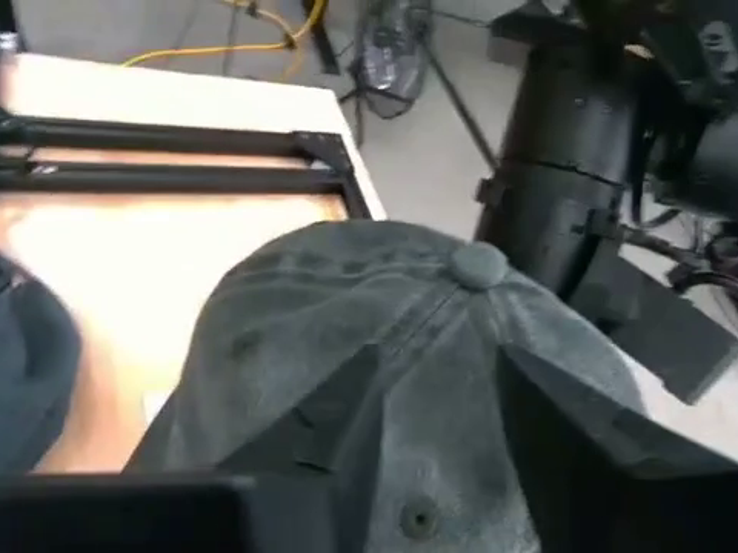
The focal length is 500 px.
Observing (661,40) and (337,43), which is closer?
(661,40)

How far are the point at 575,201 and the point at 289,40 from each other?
2.320m

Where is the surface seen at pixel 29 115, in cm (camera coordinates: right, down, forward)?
(-30.8, -14.6, 46.9)

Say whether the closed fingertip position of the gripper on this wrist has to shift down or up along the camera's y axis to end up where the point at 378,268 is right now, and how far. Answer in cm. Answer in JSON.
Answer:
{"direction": "up", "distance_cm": 2.1}

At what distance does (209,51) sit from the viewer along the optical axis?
200.6 centimetres

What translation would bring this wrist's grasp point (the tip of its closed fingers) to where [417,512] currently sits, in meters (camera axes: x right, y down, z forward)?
(-0.005, 0.039, 0.012)

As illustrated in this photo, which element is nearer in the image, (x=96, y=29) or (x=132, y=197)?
(x=132, y=197)

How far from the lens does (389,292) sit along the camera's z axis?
14.6 cm

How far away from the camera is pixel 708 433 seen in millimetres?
1739

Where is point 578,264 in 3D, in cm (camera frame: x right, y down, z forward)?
(8.3, -0.5, 19.1)

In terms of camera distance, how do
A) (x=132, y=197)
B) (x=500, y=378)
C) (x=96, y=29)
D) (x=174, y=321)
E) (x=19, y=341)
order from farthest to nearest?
1. (x=96, y=29)
2. (x=132, y=197)
3. (x=174, y=321)
4. (x=19, y=341)
5. (x=500, y=378)

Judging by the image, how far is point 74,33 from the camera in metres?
1.826

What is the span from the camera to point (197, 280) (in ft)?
1.424

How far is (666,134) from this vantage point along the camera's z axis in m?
0.188

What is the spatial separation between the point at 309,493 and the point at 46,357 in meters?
0.325

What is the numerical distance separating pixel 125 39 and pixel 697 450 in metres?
2.257

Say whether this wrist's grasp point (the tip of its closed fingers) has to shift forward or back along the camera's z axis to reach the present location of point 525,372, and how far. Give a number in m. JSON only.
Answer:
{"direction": "back", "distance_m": 0.023}

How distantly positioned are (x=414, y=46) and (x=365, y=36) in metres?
0.275

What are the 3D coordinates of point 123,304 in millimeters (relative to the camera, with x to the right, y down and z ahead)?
(-191, 22, 400)

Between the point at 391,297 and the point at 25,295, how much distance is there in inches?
11.99

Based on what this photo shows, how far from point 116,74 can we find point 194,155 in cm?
13.6

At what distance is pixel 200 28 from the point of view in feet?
6.871

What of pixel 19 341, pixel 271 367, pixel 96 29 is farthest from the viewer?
pixel 96 29

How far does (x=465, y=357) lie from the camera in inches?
5.23

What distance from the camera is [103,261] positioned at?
1.360 ft

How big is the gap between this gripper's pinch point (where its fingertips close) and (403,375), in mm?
28

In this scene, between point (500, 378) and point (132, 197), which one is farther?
point (132, 197)
